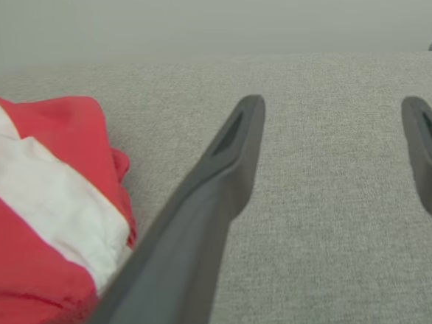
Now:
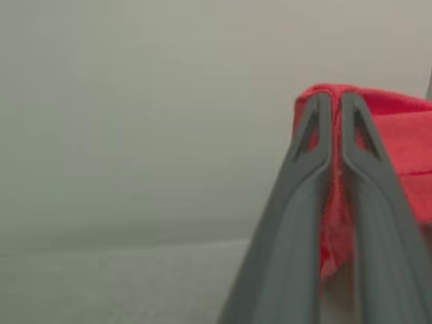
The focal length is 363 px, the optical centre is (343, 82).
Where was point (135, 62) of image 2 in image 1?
out of view
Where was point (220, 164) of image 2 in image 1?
[288, 39]
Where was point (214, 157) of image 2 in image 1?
[283, 33]
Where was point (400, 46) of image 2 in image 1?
out of view
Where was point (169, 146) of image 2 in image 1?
[249, 23]
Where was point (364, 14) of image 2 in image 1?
out of view
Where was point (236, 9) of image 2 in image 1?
out of view
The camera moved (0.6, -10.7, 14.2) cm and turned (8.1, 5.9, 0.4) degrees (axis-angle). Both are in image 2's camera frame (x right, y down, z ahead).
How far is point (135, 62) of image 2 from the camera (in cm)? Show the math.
Same point in image 1: out of view, so can't triangulate
Depth ≈ 46.3 cm
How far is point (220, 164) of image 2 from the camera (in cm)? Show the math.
Same point in image 1: (288, 39)
Lens distortion: small
Without the rotation = (288, 39) rotated by (-8.1, -5.9, -0.4) degrees = (249, 91)
Parallax in y = 91 − 164 = -73 px
Pixels from centre = 91 − 82 = 9 px
Depth = (focal length × move down − pixels from centre × move ahead) ÷ parallax = (363 × (-10.7) − 9 × 14.2) ÷ (-73) = (-3884.1 − 127.8) ÷ (-73) = -4011.9 ÷ (-73) = 55.0 cm
